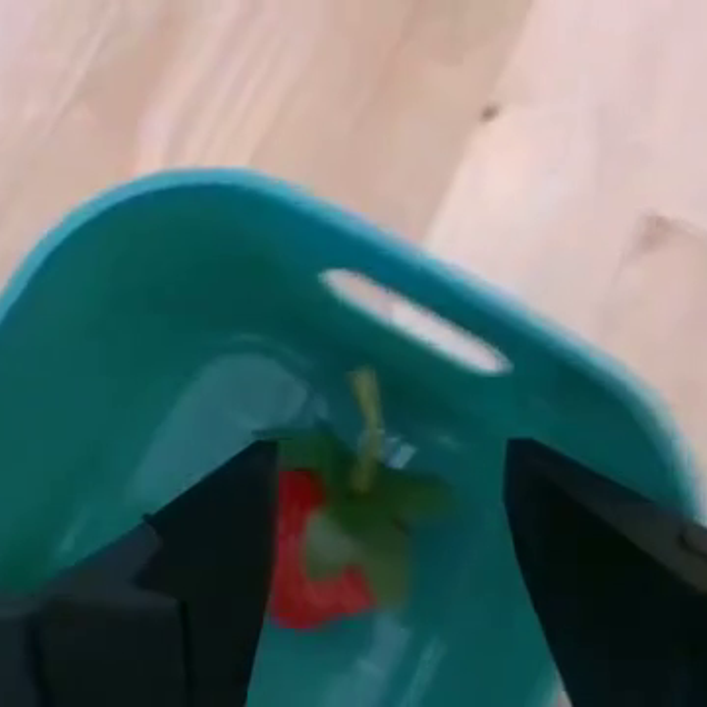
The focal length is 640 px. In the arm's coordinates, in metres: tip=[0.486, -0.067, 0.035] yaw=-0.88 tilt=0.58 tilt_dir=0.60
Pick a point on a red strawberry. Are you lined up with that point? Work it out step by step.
Red strawberry: at (311, 599)
Going straight down, the gripper lands at: (376, 470)
Gap right in the image ≈ -0.013 m
Gap up in the image ≈ -0.025 m
Image right, in the arm's axes = (cos(yaw), sin(yaw)) = (cos(-0.88), sin(-0.88)) = (0.637, -0.771)
Image up, in the arm's axes = (-sin(yaw), cos(yaw)) = (0.771, 0.637)
Move = gap right * image right + gap up * image up = -0.013 * (0.637, -0.771) + (-0.025) * (0.771, 0.637) = (-0.028, -0.006) m
New position = tip + move = (0.486, -0.067) + (-0.028, -0.006) = (0.458, -0.073) m
Length of the move = sqrt((-0.028)^2 + (-0.006)^2) = 0.029 m
Lined up (within 0.02 m)? 0.029 >= 0.02, so no
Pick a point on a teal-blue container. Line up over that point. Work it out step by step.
Teal-blue container: at (171, 340)
Going straight down, the gripper lands at: (376, 470)
Gap right in the image ≈ -0.043 m
Gap up in the image ≈ 0.026 m
Image right, in the arm's axes = (cos(yaw), sin(yaw)) = (cos(-0.88), sin(-0.88)) = (0.637, -0.771)
Image up, in the arm's axes = (-sin(yaw), cos(yaw)) = (0.771, 0.637)
Move = gap right * image right + gap up * image up = -0.043 * (0.637, -0.771) + 0.026 * (0.771, 0.637) = (-0.007, 0.050) m
New position = tip + move = (0.486, -0.067) + (-0.007, 0.050) = (0.479, -0.017) m
Length of the move = sqrt((-0.007)^2 + 0.050^2) = 0.050 m
Lined up to begin with (within 0.02 m)? 0.050 >= 0.02, so no
